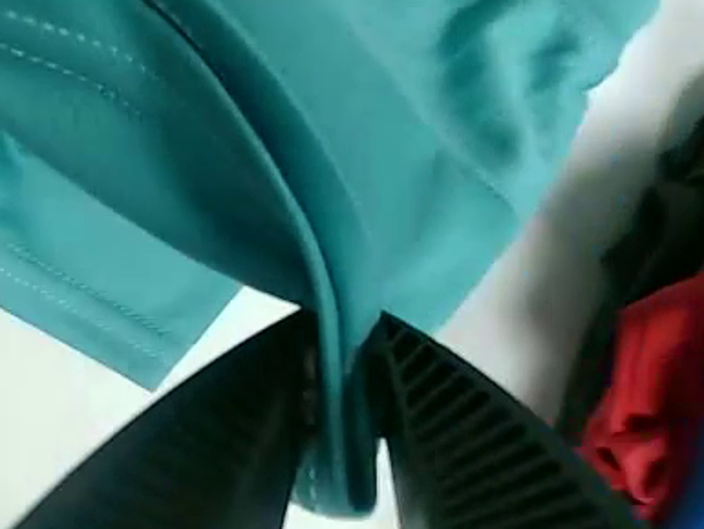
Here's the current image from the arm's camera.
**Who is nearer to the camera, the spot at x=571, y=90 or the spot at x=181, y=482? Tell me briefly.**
The spot at x=181, y=482, I think.

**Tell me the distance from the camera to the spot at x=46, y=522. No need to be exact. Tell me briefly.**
Roughly 9cm.

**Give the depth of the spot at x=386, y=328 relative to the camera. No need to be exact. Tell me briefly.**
Maybe 13cm.

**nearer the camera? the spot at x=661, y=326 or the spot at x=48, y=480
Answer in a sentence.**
The spot at x=661, y=326 is nearer the lens.

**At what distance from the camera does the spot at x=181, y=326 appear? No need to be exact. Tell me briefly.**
Around 23cm.

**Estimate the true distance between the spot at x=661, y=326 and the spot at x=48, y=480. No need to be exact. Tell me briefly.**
Around 18cm.

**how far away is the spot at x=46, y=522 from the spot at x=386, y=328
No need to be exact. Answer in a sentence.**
That's roughly 6cm.

